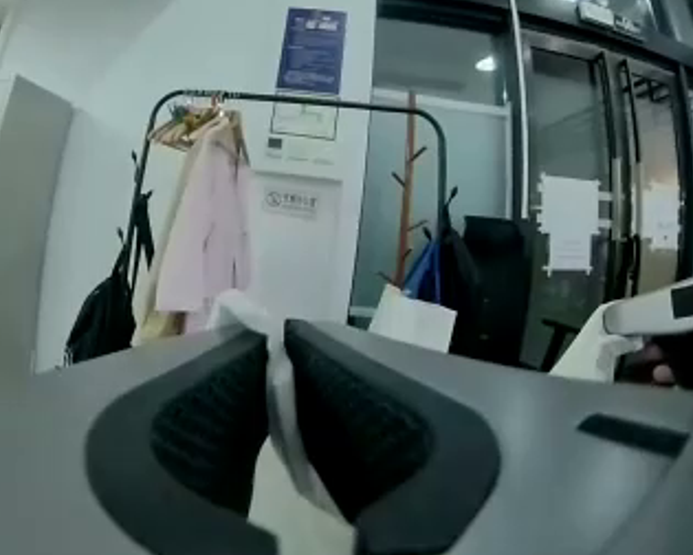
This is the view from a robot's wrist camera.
Has the pink garment located at x=203, y=227 got more than 5.9 feet of space between it and the camera? Write 1 for yes and 0 for no.
0
Measure how far the spot at x=522, y=280 and the pink garment located at x=203, y=227 are from each other. Roughly is fine.
roughly 5 feet
Of the spot at x=251, y=234 and the spot at x=493, y=291, which is a longer way from the camera?
the spot at x=493, y=291
Depth of the spot at x=38, y=283 from the viewer? Roughly is fine.
roughly 4 feet
Compute the depth of the spot at x=522, y=280 in camera coordinates. Roughly is fine.
roughly 6 feet
Would the spot at x=111, y=150 be farther from the viewpoint than the spot at x=460, y=186? Write 1 for yes and 0 for no.
0
